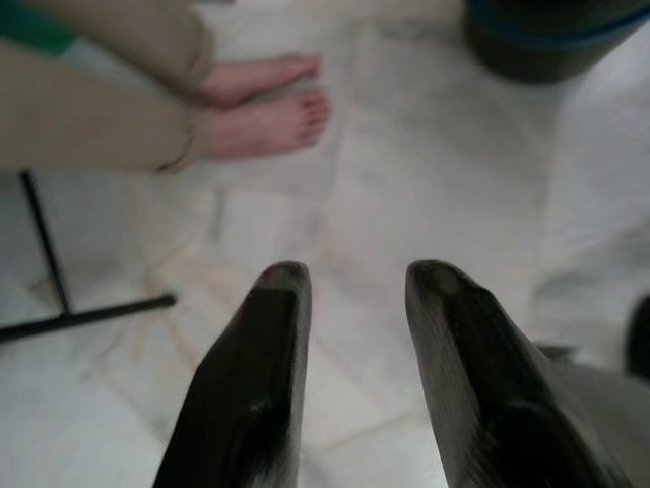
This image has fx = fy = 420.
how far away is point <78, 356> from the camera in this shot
Looks like 81.8cm.
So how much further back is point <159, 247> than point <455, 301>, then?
I'd say 72.8cm.
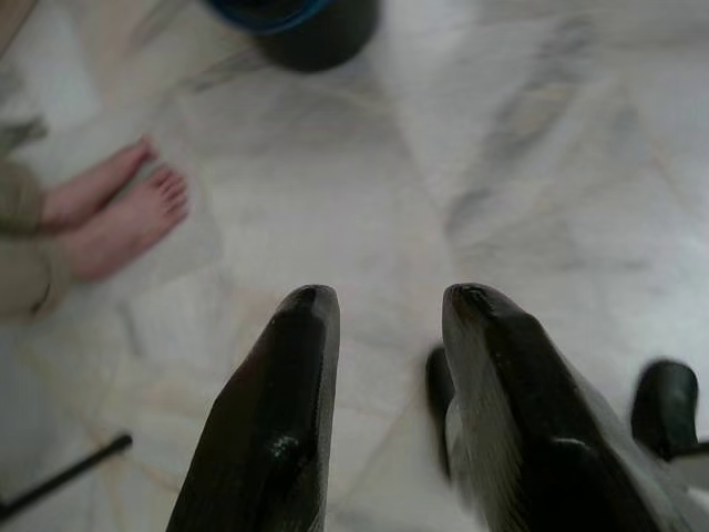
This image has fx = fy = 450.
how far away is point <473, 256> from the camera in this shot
Looks like 65.5cm.
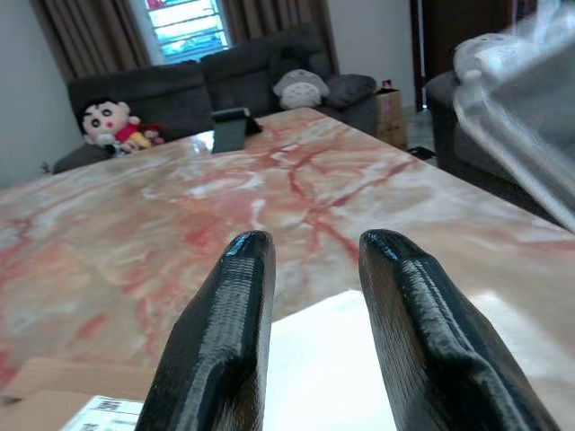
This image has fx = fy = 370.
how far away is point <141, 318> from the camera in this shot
Looks like 28.4cm.
